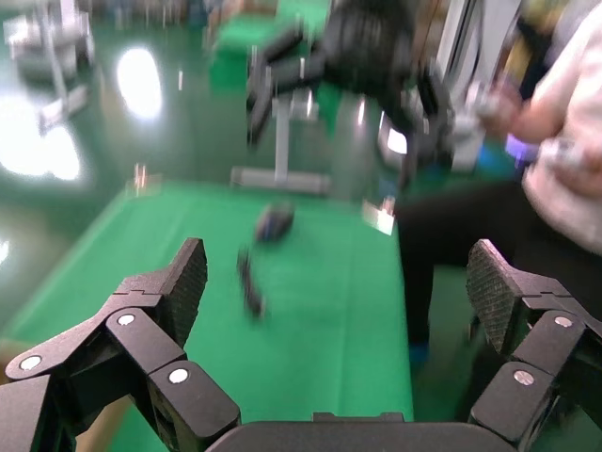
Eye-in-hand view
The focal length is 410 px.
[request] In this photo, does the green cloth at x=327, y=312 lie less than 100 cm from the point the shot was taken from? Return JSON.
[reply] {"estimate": true}
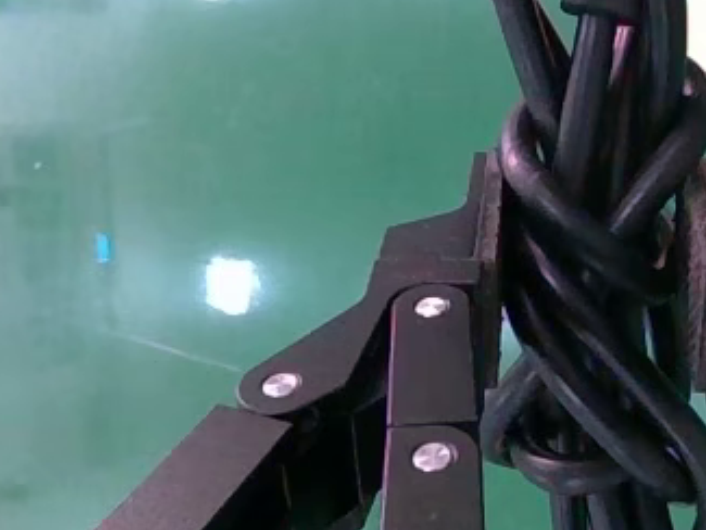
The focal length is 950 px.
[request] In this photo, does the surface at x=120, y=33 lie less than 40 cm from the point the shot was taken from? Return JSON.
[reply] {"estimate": false}
